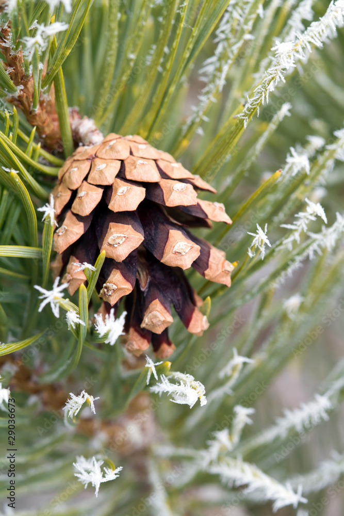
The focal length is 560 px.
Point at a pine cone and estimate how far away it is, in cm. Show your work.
Location: (137, 236)
Edges: (97, 144), (173, 349)
Size in pixels = sqrt((173 - 97)**2 + (349 - 144)**2) = 219 px
Real size ~ 4.7 cm
Depth = focal length * real size / size in pixels = 560 * 4.7 / 219 = 12.0 cm
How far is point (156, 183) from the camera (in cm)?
12.0
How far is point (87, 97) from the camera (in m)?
0.155
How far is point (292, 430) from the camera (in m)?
0.159
